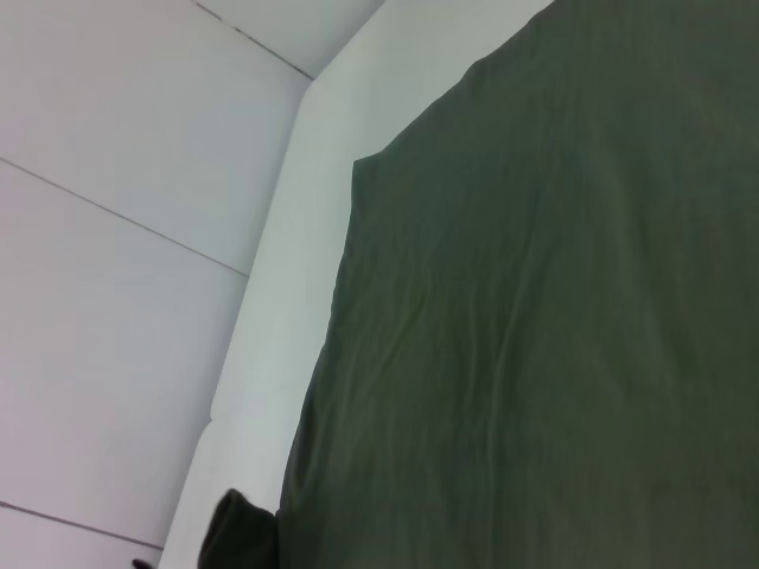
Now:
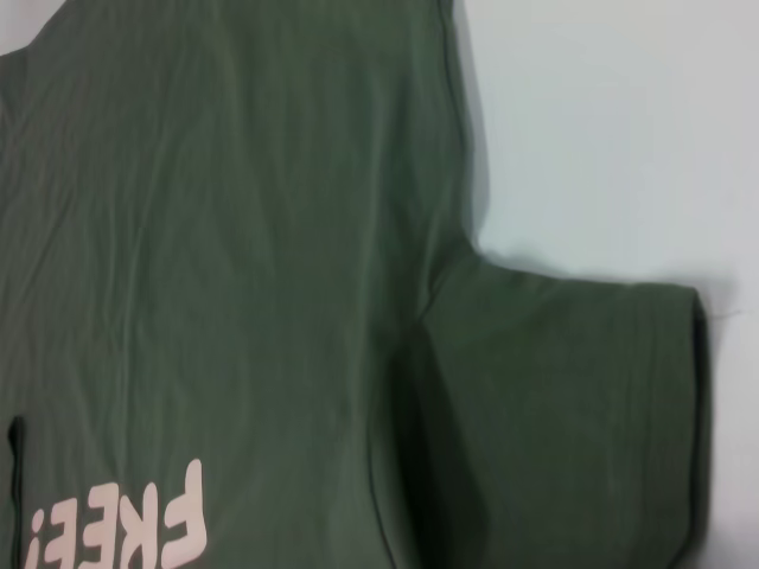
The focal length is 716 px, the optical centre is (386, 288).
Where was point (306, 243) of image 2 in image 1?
[726, 381]
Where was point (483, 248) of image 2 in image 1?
out of view
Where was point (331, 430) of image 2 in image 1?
out of view
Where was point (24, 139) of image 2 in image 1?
[375, 237]
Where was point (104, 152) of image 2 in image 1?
[463, 257]
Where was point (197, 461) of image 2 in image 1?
out of view
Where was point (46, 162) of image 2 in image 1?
[399, 261]
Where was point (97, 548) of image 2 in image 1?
out of view
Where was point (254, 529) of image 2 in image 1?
out of view
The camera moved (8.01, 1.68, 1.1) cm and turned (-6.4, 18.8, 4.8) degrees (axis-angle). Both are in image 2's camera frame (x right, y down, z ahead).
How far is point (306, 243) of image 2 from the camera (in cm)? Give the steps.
In image 1: (726, 381)
Lens distortion: small
Without the rotation = (726, 381) rotated by (6.4, -18.8, -4.8) degrees = (470, 279)
Shift in x = 470 - 306 = 164 px
Pixels from centre = 470 - 386 = 84 px
Depth = (focal length * move right - pixels from centre * move ahead) / shift = (716 * 8.01 - 84 * 1.1) / 164 = (5735.16 - 92.4) / 164 = 5642.76 / 164 = 34.4 cm
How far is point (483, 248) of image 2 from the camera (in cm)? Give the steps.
In image 1: out of view, so can't triangulate
Depth: about 28.2 cm
